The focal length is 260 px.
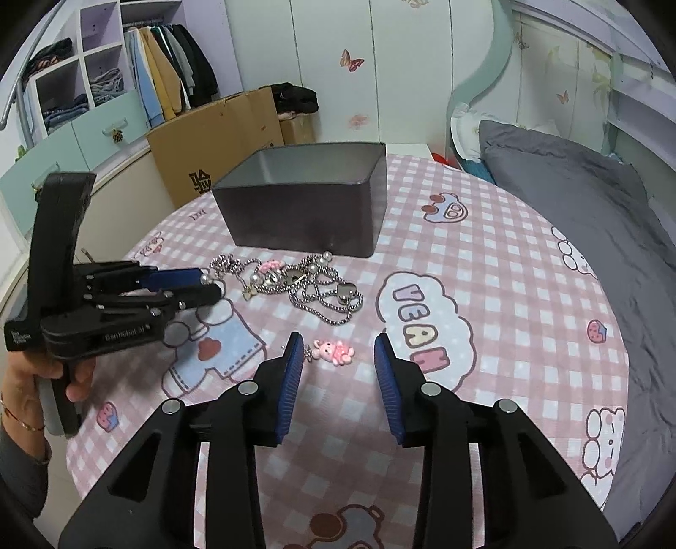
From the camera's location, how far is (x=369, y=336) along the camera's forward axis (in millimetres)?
161

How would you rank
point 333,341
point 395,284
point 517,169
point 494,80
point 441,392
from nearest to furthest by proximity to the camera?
point 441,392 < point 333,341 < point 395,284 < point 517,169 < point 494,80

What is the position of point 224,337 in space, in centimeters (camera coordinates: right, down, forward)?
(-8.1, 4.5, 17.2)

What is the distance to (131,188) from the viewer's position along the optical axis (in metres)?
0.72

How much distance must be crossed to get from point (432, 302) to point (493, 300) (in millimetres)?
48

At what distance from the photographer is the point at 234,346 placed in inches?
6.53

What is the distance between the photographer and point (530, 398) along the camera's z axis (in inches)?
4.35

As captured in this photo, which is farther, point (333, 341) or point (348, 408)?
point (333, 341)

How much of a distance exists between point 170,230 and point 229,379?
24.8 cm

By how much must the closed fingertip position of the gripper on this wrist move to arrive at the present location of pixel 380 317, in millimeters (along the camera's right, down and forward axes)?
(27, -9, 40)

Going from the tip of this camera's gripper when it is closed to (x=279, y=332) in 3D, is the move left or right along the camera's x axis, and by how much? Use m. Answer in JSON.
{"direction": "left", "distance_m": 0.040}

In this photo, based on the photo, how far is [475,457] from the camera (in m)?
0.10

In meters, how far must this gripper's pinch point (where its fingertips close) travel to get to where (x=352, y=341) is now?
0.03

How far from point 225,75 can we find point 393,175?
4.479 ft

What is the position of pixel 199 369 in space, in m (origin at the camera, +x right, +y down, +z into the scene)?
(-0.095, 0.065, 0.154)

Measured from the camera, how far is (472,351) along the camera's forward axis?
5.56 inches

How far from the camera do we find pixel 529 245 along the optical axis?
0.20 metres

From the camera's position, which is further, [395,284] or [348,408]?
[395,284]

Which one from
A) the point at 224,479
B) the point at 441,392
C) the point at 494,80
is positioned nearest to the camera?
the point at 224,479

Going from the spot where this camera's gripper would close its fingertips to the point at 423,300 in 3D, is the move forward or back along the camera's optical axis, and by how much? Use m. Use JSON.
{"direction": "forward", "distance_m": 0.045}

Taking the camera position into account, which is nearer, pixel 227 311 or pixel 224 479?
pixel 224 479

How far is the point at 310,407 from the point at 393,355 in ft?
0.21

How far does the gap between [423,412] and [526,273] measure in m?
0.17

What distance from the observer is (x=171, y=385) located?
0.14 m

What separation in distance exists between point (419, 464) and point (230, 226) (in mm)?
238

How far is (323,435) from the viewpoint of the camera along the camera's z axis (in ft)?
0.39

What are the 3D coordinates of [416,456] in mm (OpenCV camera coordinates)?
(40, 92, 105)
